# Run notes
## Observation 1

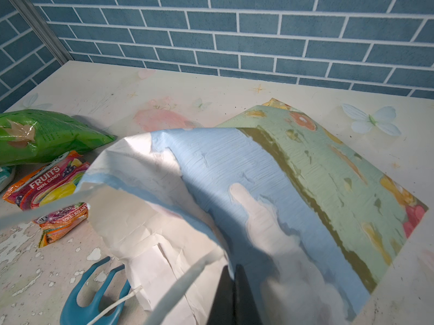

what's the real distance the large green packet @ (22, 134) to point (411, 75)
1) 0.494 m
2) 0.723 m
2) 0.723 m
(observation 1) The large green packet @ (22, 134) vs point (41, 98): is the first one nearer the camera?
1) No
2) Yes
2) Yes
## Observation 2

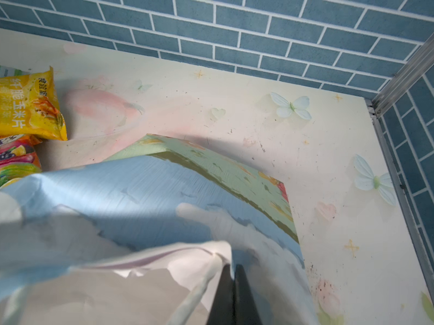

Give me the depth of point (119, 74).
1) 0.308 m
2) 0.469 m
2) 0.469 m
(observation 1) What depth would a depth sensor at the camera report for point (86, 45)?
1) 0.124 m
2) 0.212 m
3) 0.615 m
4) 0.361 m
3) 0.615 m
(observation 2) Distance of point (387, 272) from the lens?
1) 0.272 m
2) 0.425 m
1) 0.272 m
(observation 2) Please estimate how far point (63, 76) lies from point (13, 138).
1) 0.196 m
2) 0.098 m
1) 0.196 m
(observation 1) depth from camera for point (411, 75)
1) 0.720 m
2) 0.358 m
2) 0.358 m
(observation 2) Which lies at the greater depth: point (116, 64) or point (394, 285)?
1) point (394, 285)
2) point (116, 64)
2) point (116, 64)
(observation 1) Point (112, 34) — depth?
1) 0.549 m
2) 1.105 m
1) 0.549 m
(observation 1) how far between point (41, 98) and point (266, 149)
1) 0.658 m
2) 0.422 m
1) 0.658 m
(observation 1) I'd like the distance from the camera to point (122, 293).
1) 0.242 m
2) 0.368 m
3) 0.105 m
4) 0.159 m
1) 0.242 m
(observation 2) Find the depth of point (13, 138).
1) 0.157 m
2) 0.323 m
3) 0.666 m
2) 0.323 m
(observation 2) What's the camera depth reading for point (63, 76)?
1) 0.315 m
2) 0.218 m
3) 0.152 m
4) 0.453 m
4) 0.453 m
